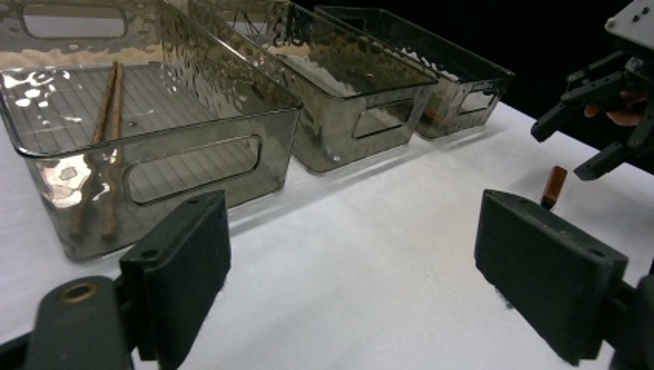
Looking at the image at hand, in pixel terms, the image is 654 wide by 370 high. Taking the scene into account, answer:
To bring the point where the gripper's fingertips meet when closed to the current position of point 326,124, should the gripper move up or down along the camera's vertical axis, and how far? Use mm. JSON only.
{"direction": "up", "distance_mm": 56}

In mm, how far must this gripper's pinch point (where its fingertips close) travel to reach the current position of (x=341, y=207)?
163

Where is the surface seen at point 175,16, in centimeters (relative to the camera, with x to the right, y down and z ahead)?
(-15.4, -17.1, 33.6)

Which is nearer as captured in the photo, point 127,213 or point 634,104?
point 127,213

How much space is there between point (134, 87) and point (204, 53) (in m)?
0.091

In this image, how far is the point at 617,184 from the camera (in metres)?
0.432

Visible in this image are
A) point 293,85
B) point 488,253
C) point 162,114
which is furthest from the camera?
point 162,114

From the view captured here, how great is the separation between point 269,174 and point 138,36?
0.845 ft

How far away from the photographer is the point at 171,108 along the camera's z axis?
32.6cm

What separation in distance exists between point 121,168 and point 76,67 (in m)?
0.263

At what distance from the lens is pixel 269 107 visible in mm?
260

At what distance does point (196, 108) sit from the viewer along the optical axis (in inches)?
13.23

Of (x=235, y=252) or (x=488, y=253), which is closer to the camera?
(x=488, y=253)

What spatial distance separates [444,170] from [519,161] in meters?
0.130

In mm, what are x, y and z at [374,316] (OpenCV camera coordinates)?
(29, 80, 203)

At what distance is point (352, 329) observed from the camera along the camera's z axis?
0.636 feet

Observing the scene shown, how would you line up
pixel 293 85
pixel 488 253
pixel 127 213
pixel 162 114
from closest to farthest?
pixel 488 253 → pixel 127 213 → pixel 293 85 → pixel 162 114

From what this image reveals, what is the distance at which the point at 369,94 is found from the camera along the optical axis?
275mm

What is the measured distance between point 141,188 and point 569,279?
24.9 centimetres

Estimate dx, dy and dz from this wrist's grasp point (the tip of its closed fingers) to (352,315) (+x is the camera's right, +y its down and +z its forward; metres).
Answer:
(0.006, 0.071, 0.087)

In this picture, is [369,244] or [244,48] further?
[244,48]

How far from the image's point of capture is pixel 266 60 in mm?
295

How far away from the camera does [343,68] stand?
44.0 centimetres

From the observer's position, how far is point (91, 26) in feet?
1.107

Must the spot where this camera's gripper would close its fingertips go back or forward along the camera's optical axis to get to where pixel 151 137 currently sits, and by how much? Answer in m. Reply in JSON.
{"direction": "forward", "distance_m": 0.055}

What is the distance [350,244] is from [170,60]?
0.299 metres

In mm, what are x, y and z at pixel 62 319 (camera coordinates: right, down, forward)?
(-42, 21, 52)
